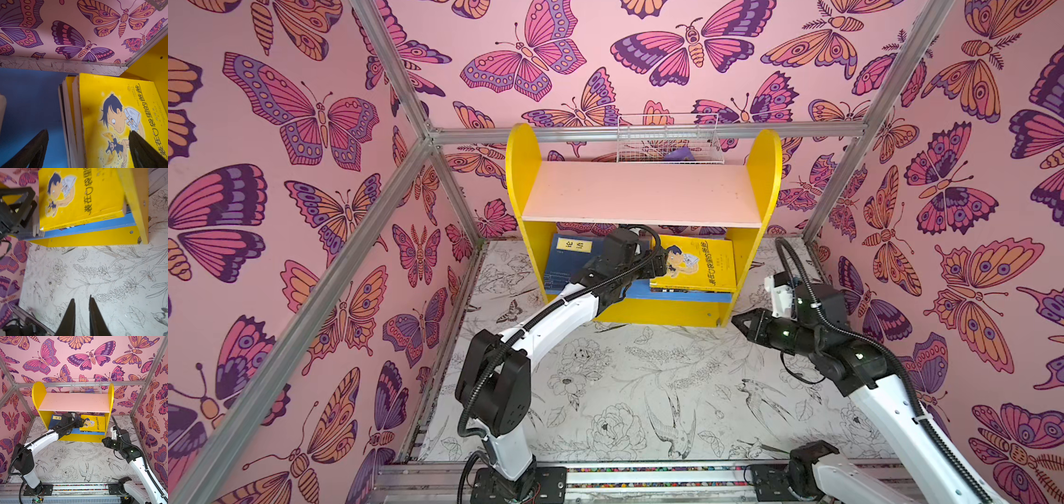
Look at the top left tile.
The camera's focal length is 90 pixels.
**Question:** how far r the fingers from the yellow book at pixel x=126, y=107
A) 9.2 centimeters
B) 6.1 centimeters
**Answer:** A)

